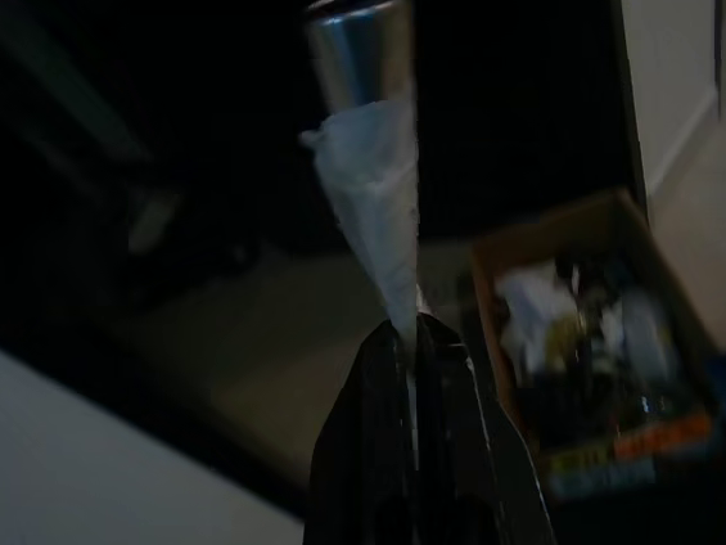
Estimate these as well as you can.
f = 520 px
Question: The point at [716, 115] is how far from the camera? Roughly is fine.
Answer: 38 inches

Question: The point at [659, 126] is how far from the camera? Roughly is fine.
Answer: 33 inches

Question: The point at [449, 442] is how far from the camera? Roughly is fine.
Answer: 3 inches

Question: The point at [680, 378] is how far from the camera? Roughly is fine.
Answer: 26 inches

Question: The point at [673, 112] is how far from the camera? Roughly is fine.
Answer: 34 inches

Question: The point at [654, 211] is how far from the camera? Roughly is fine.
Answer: 36 inches

